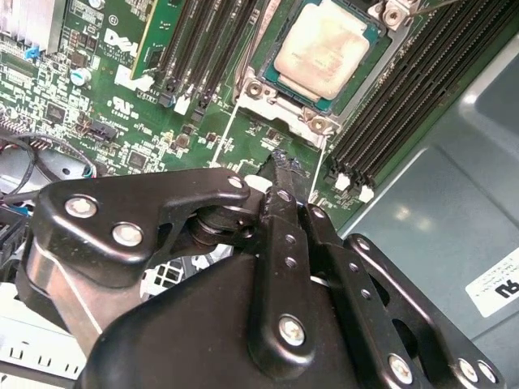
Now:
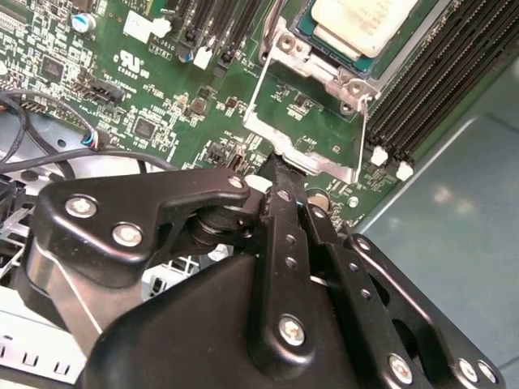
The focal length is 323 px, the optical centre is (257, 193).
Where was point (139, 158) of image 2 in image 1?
hidden
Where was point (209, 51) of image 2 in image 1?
[187, 99]
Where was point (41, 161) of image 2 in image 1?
hidden
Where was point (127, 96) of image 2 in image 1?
[120, 134]
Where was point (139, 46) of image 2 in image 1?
[129, 93]
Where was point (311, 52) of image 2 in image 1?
[278, 95]
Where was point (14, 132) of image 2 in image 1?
[24, 166]
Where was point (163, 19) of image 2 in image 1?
[146, 77]
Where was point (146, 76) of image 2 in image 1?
[136, 117]
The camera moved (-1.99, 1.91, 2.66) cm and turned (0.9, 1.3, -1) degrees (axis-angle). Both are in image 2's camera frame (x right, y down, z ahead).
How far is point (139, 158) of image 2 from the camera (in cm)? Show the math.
In image 1: hidden, so can't triangulate
Depth ≈ 20.6 cm
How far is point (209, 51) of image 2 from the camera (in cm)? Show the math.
In image 1: (187, 99)
Lens distortion: small
Without the rotation = (187, 99) rotated by (-0.9, -1.3, 1) degrees = (181, 103)
Disparity in y = 103 - 51 = 52 px
Pixels from centre = 103 - 193 = -90 px
Depth = (focal length * move down - pixels from centre * move ahead) / disparity = (323 * 1.91 - (-90) * 2.66) / 52 = (616.93 - (-239.4)) / 52 = 856.33 / 52 = 16.5 cm
